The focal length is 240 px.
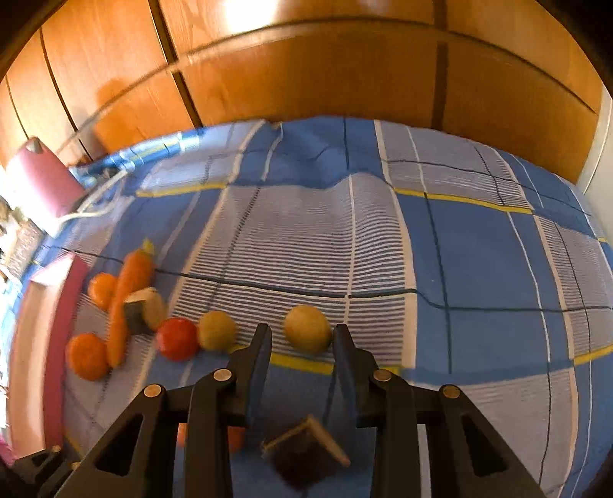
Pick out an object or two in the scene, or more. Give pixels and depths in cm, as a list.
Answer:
- pale yellow round fruit (307, 328): 12.5 cm

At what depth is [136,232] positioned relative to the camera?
227mm

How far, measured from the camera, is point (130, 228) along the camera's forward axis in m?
0.233

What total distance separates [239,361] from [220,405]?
25mm

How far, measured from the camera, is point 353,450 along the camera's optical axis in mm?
95

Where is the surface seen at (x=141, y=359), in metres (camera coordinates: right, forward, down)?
(-0.124, 0.141, 0.072)

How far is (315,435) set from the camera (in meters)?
0.083

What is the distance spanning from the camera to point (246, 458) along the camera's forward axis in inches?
3.89

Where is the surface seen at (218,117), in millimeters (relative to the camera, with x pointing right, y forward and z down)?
(-139, 317, -250)

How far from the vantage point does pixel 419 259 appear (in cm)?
14.8

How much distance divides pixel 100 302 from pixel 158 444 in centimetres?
18.3

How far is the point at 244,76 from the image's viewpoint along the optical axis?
0.254m

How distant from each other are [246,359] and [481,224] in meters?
0.210

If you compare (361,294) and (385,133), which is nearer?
(361,294)

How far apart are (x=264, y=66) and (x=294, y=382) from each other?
370 mm

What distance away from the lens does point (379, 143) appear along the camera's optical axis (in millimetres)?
230

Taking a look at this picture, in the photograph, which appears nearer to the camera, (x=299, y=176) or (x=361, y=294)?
(x=361, y=294)

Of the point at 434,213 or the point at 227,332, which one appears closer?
the point at 227,332
